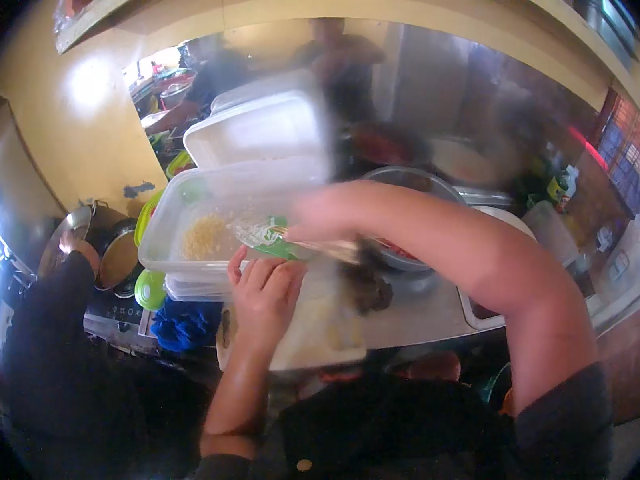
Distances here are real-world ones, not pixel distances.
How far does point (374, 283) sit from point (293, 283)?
280 mm

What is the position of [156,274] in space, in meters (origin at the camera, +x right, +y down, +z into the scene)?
(-0.385, 0.080, 0.481)

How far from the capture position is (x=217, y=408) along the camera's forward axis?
0.264 m

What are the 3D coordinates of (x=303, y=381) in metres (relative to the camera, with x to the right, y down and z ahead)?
(-0.037, 0.289, 0.447)

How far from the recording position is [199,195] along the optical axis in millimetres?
580

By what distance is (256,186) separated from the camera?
0.527m

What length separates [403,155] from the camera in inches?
29.41

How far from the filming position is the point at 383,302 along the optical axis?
20.21 inches

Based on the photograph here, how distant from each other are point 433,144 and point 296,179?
25.08 inches

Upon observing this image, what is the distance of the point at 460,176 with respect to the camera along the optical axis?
76.3 cm

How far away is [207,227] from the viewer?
1.603 ft

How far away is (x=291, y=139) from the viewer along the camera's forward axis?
487 mm

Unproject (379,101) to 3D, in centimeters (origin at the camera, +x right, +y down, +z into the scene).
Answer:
(30.0, -72.2, 110.8)

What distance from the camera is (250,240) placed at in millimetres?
397
